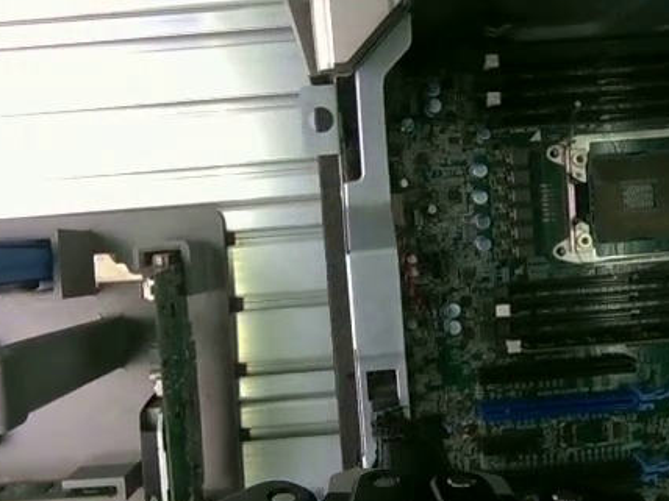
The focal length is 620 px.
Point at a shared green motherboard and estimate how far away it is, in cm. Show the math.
Pixel: (621, 331)
Edges: (631, 41), (631, 492)
Apparent span = 492 - 41 = 451 px
Actual span ~ 26.1 cm
Distance from the camera = focal length * actual span / apparent span = 620 * 26.1 / 451 = 35.9 cm
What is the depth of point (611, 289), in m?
0.35
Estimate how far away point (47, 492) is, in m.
0.34
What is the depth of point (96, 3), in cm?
36.4
